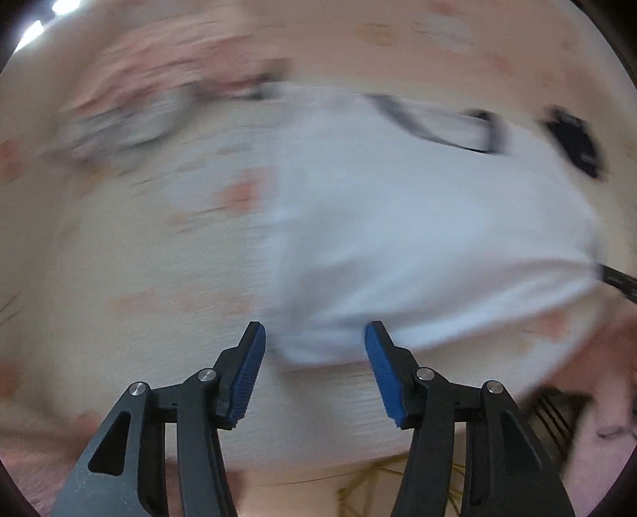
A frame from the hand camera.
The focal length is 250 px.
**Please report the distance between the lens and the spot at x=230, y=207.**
about 15.9 cm

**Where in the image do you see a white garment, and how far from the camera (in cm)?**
x=418, y=238, 14.8 cm

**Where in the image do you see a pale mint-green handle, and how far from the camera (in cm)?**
not in frame

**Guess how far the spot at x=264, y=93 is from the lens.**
about 20.8 cm

